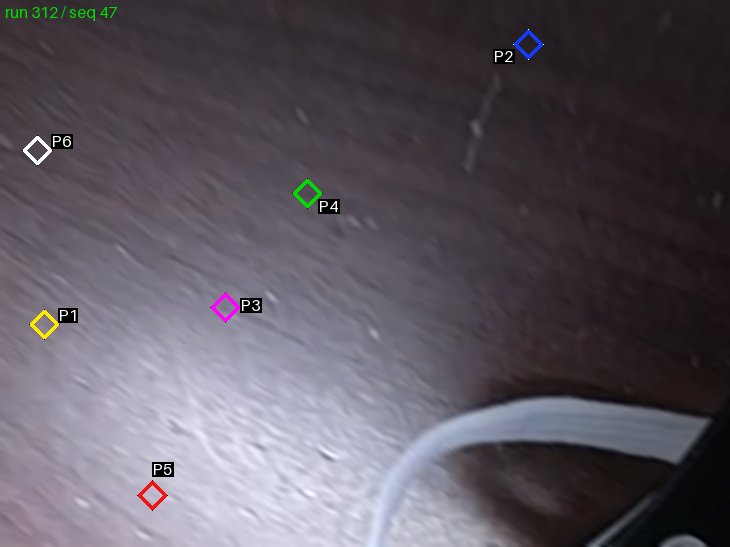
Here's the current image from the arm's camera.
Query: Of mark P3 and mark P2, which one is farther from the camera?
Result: mark P3
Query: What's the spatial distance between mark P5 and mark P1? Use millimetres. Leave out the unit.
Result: 47
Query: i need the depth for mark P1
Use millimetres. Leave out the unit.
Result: 182
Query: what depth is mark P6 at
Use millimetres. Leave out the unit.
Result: 180
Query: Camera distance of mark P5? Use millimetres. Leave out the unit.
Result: 177
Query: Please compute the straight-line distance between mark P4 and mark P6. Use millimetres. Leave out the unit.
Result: 70
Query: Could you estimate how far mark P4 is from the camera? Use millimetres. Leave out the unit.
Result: 160
